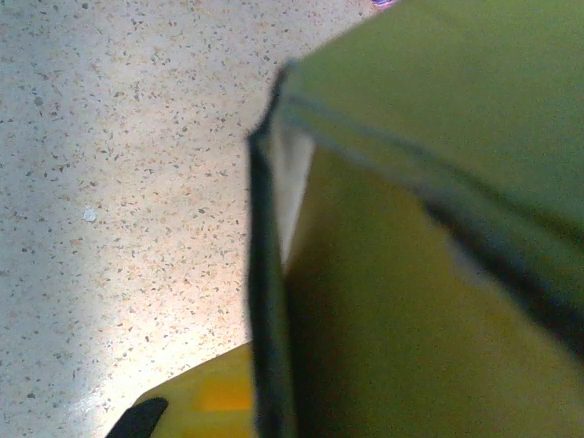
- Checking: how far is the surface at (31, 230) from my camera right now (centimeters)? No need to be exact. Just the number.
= 23
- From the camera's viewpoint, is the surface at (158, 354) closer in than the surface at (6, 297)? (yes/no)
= No
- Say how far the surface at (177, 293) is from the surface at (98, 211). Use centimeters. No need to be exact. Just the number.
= 8
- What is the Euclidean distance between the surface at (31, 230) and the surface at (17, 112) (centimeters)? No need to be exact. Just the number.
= 7
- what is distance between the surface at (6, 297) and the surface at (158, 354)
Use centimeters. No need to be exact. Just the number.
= 10
